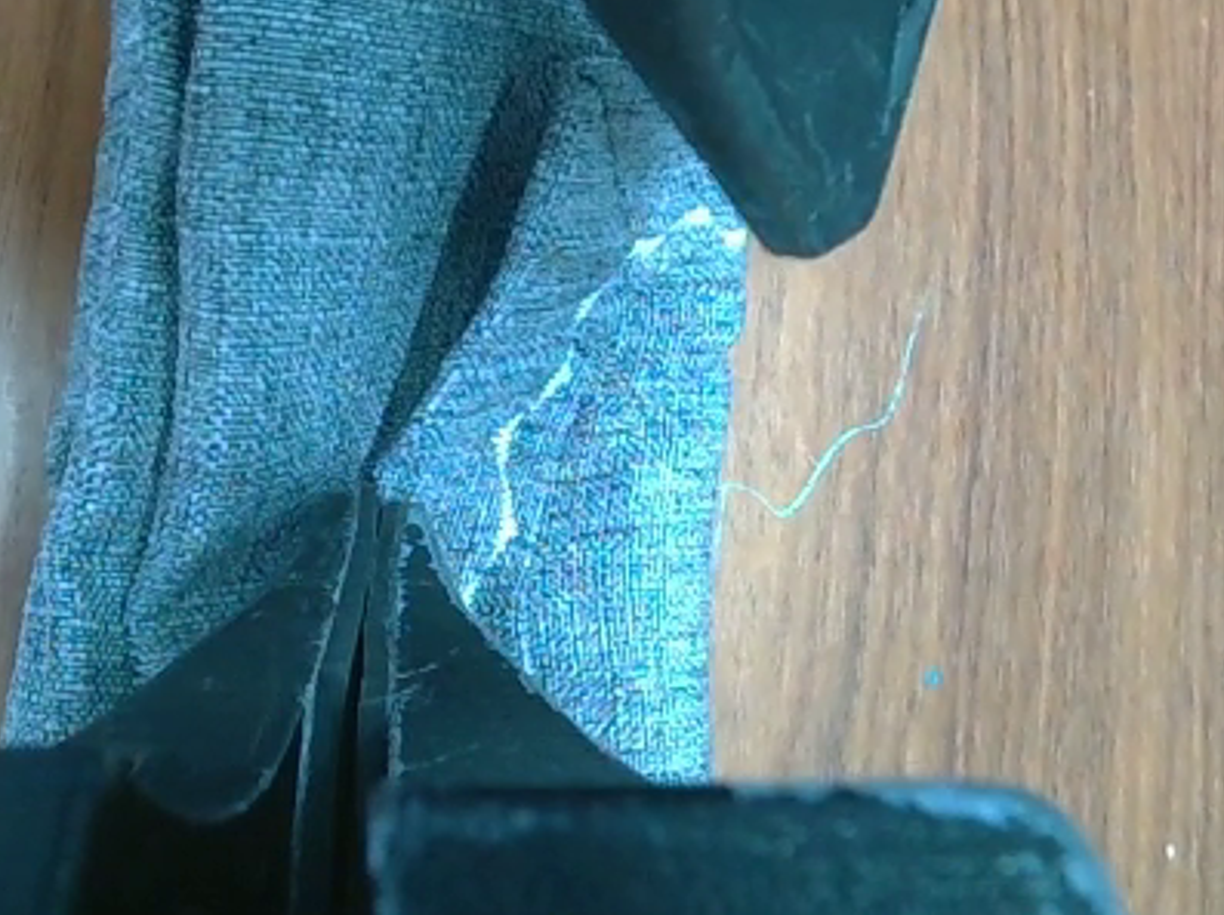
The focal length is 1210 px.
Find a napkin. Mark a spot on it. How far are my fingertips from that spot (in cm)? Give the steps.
Where the fingertips would meet: at (378, 529), depth ≈ 14.8 cm
Napkin: at (334, 260), depth ≈ 13.6 cm
Ahead = object depth - fingertip depth = 13.6 - 14.8 = -1.2 cm
Right of the fingertips ≈ -0.4 cm
Down from the fingertips ≈ -3.2 cm
Total distance = √(ahead² + right² + down²) = √((-1.2)² + (-0.4)² + (-3.2)²) = 3.4 cm
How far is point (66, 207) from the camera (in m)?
0.16
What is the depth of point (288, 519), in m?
0.14
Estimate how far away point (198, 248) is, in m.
0.13
